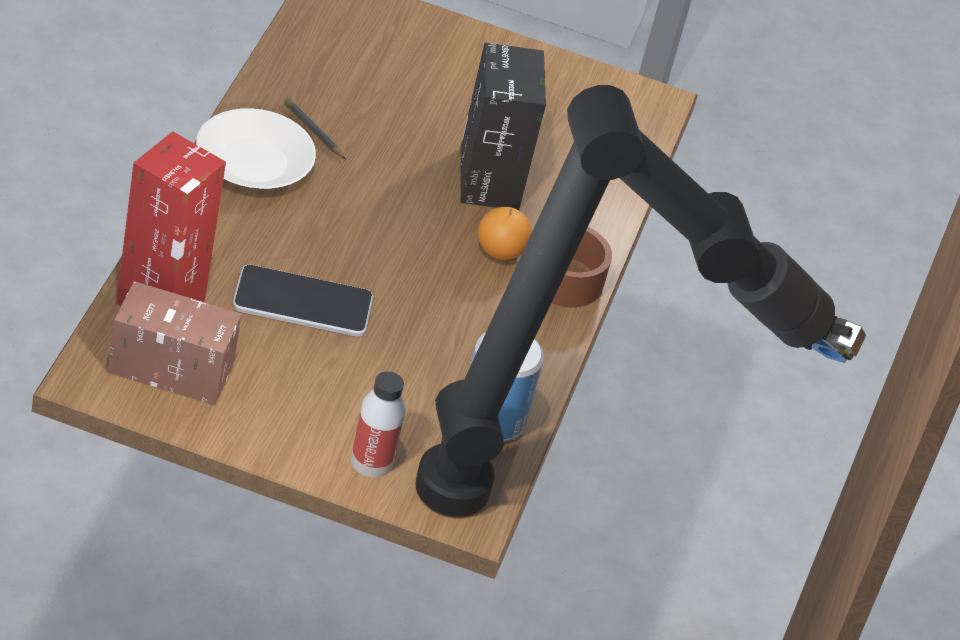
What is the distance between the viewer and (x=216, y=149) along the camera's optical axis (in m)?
3.279

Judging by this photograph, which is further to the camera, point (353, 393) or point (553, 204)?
point (353, 393)

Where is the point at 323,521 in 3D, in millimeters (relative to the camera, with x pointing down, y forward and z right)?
(299, 4174, -233)

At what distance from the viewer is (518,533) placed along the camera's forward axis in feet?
13.866

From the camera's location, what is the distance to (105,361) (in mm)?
3015

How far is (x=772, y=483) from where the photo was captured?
4396 mm

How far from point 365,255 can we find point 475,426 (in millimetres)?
415

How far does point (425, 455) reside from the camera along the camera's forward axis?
9.688 feet

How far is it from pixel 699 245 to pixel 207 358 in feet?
1.844

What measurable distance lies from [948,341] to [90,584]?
1.682 meters

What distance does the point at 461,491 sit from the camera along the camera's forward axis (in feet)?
9.595

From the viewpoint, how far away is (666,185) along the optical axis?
8.744 ft

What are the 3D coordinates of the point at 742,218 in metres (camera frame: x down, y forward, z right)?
(-0.099, 2.733, 0.255)

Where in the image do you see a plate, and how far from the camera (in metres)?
(258, 147), 3.300 metres

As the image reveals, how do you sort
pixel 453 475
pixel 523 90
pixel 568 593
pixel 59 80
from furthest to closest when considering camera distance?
pixel 59 80, pixel 568 593, pixel 523 90, pixel 453 475

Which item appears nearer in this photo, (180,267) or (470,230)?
(180,267)

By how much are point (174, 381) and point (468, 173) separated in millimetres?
480

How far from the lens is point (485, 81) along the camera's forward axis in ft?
10.517
